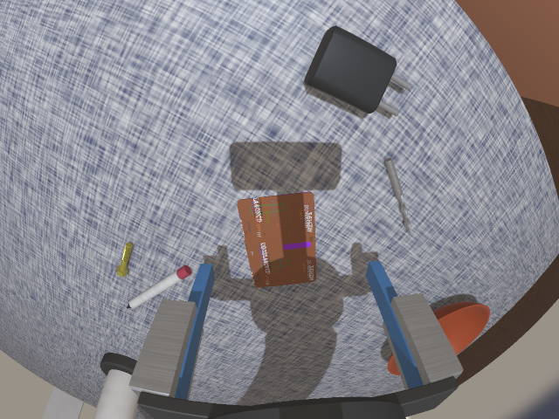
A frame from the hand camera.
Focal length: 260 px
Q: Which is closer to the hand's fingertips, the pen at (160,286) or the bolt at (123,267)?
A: Go with the pen.
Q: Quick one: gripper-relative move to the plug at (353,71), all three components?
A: The plug at (353,71) is 0.032m to the right, 0.112m up and 0.021m forward.
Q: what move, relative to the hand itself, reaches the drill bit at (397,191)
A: Shift 0.080m to the right, 0.033m up and 0.042m forward.
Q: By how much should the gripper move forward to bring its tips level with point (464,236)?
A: Approximately 0.052m.
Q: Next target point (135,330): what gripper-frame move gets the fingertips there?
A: Travel 0.177m to the left, 0.141m down and 0.045m forward.
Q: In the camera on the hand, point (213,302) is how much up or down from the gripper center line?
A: Target offset 0.080m down.
